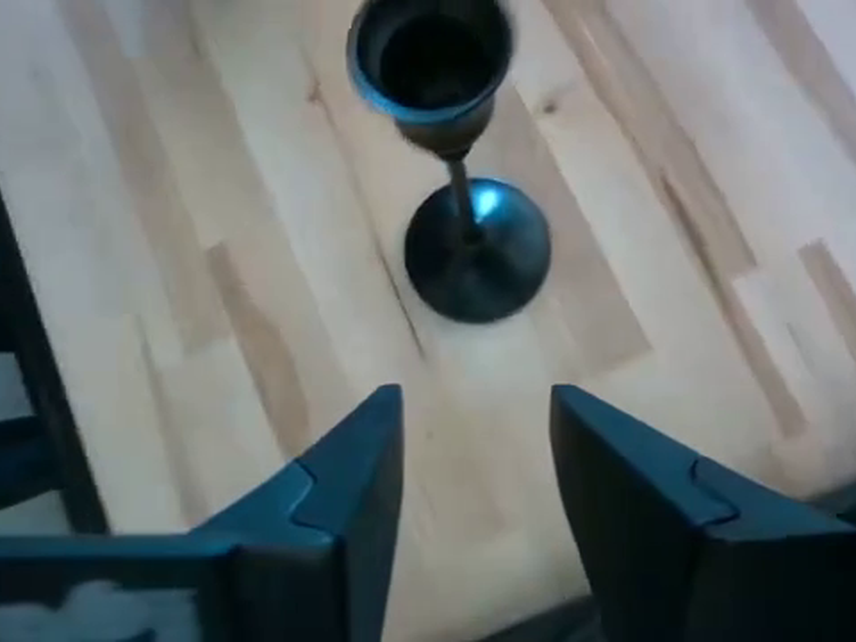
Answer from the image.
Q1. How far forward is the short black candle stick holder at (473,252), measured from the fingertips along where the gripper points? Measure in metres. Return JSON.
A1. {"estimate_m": 0.167}

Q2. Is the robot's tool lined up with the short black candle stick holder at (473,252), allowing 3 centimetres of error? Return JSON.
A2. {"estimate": true}

